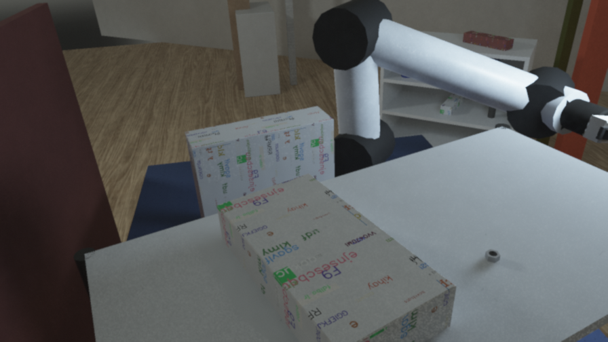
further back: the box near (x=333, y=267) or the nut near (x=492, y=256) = nut
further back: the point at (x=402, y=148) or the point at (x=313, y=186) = point at (x=402, y=148)
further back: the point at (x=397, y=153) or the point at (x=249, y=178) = point at (x=397, y=153)
